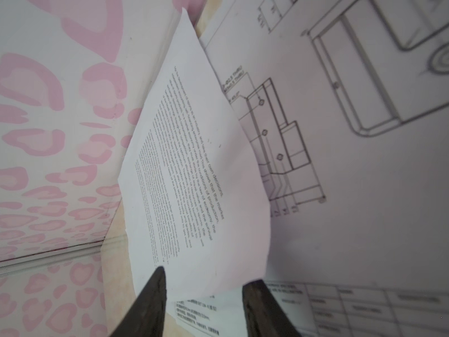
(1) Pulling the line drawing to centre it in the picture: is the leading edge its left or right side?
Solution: left
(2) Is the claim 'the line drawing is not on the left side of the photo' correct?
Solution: yes
